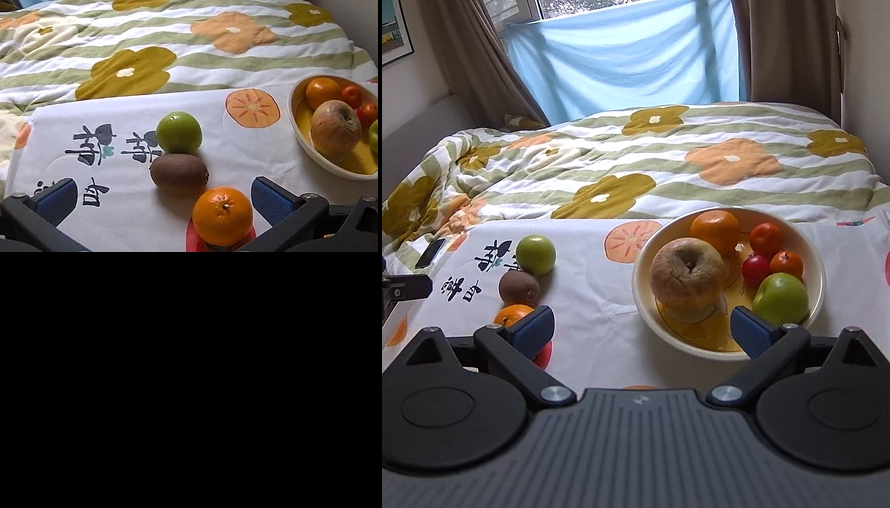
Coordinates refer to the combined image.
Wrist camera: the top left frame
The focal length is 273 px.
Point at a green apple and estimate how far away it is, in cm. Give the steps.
Pixel: (179, 132)
Edges: (155, 131), (201, 134)
Apparent size = sqrt((201 - 155)**2 + (134 - 131)**2) = 46 px
Actual size ~ 5.6 cm
Distance = focal length * actual size / apparent size = 273 * 5.6 / 46 = 33.2 cm
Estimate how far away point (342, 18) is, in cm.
104.3
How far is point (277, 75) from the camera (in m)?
0.725
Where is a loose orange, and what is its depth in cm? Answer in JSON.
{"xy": [222, 214], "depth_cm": 23.7}
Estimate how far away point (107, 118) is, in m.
0.396
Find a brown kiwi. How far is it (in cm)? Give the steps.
Pixel: (179, 170)
Edges: (149, 175), (208, 176)
Apparent size = sqrt((208 - 149)**2 + (176 - 175)**2) = 59 px
Actual size ~ 6.5 cm
Distance = focal length * actual size / apparent size = 273 * 6.5 / 59 = 30.1 cm
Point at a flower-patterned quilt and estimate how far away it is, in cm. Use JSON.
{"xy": [132, 41], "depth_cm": 87.2}
